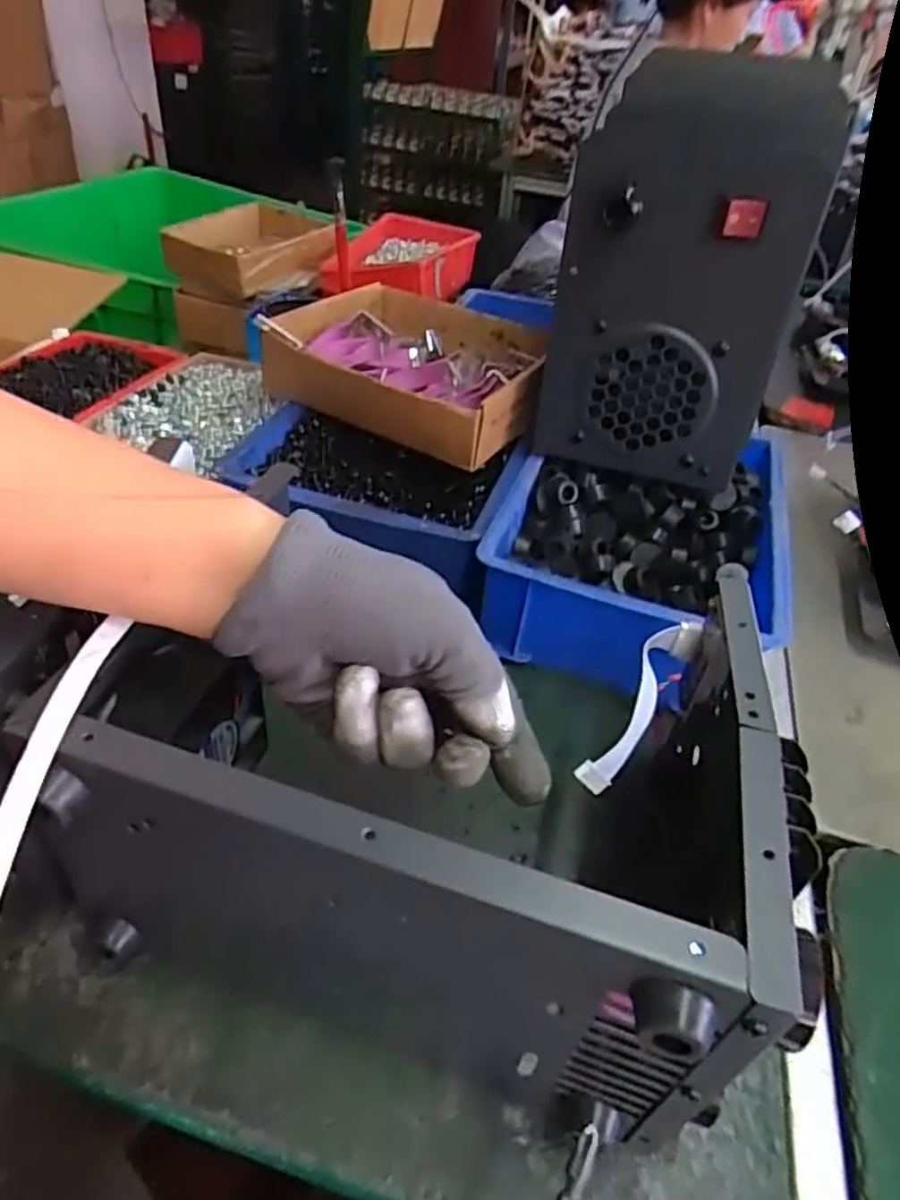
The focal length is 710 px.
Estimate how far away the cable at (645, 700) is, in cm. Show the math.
Edges: (687, 623), (584, 788)
Physical span: about 9.8 cm
Apparent span = sqrt((687 - 584)^2 + (788 - 623)^2) = 195 px
Distance from the camera = focal length * physical span / apparent span = 710 * 9.8 / 195 = 35.7 cm
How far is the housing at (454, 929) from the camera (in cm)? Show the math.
Edges: (58, 851), (815, 851)
Physical span: about 35.1 cm
Apparent span = 815 - 58 = 757 px
Distance from the camera = focal length * physical span / apparent span = 710 * 35.1 / 757 = 32.9 cm
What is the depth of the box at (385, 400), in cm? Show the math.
Edges: (260, 321), (534, 406)
Physical span: about 24.8 cm
Apparent span = sqrt((534 - 260)^2 + (406 - 321)^2) = 287 px
Distance from the camera = focal length * physical span / apparent span = 710 * 24.8 / 287 = 61.4 cm
